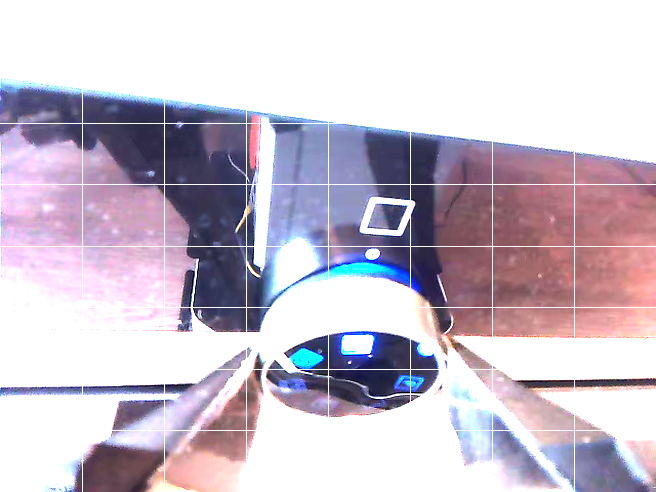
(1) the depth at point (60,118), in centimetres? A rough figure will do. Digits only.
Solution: 8
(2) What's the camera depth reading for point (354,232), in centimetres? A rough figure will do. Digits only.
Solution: 11
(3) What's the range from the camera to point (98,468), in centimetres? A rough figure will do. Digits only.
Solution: 6
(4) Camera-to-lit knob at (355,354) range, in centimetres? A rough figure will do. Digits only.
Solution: 12
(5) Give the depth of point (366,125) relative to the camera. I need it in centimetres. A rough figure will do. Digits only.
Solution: 9
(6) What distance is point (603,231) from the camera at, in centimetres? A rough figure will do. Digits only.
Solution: 12
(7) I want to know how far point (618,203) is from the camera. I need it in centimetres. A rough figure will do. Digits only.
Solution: 12
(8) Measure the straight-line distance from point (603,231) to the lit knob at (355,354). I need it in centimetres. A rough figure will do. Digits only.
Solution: 7
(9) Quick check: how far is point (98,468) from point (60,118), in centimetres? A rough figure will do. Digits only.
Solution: 6
